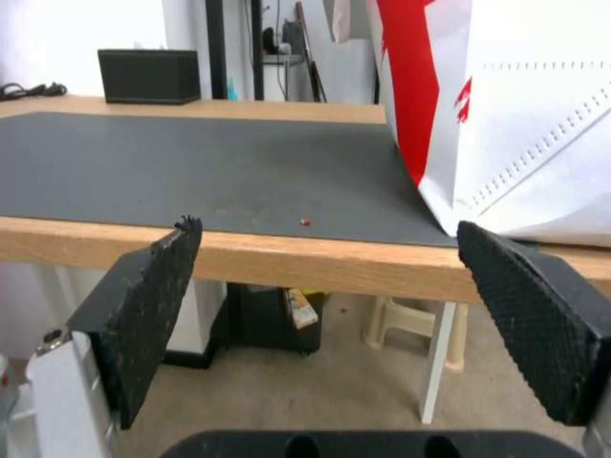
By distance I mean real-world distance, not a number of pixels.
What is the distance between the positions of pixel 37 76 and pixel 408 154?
1.116 metres

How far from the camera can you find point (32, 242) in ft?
0.872

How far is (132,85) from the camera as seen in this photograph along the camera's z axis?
0.753 metres

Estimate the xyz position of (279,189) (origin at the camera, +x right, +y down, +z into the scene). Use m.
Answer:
(-0.030, -0.031, 0.328)

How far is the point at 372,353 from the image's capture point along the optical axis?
1283mm

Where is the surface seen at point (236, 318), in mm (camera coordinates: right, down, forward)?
(-305, 287, 1313)

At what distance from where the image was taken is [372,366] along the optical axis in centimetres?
122.9

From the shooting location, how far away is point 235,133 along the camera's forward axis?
51.8 cm

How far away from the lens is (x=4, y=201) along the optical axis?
294mm

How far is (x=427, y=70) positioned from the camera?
0.242 m

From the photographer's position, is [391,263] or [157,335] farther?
[391,263]

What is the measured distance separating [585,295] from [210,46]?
1060 millimetres

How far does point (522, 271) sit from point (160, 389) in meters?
1.280

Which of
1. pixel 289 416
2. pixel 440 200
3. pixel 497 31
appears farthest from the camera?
pixel 289 416

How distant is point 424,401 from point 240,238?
98.3cm

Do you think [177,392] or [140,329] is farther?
[177,392]

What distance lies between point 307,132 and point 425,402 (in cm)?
83.6

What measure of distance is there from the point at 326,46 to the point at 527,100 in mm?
2855

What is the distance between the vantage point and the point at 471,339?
136.9 centimetres

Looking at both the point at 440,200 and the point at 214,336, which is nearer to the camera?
the point at 440,200

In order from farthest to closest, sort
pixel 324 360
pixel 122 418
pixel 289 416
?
pixel 324 360, pixel 289 416, pixel 122 418

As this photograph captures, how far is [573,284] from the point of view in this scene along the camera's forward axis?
0.274 ft

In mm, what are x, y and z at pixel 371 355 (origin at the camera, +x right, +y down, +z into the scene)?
(260, 393, 1271)
